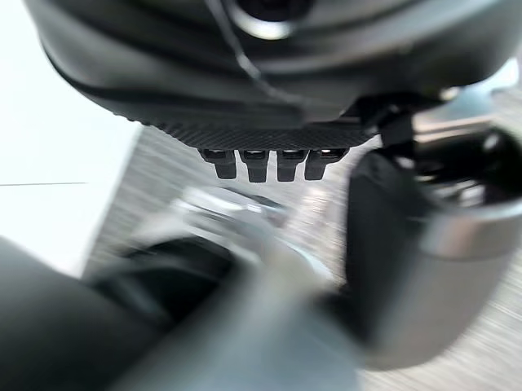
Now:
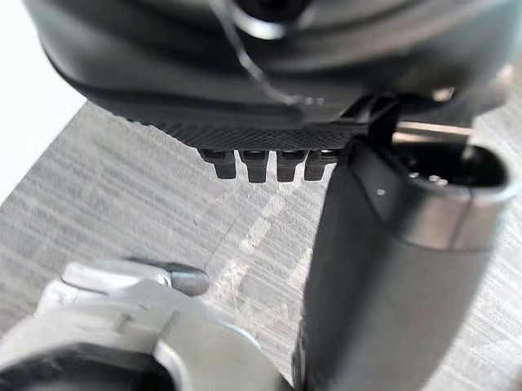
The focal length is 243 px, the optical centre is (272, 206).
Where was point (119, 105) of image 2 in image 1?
on the gripper
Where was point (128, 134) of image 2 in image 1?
hidden
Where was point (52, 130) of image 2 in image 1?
hidden
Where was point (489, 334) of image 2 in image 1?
out of view
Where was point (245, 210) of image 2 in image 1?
hidden
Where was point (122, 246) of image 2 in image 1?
hidden
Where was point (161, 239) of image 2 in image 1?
hidden
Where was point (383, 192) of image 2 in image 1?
moved
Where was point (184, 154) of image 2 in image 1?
hidden
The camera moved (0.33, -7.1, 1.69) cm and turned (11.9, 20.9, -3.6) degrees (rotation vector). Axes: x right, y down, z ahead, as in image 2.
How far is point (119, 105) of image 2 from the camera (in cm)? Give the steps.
Match in image 1: it moves with the camera, so can't triangulate
Estimated depth ≈ 5.2 cm
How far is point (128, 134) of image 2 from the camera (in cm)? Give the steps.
Match in image 1: hidden, so can't triangulate
Estimated depth ≈ 54.4 cm
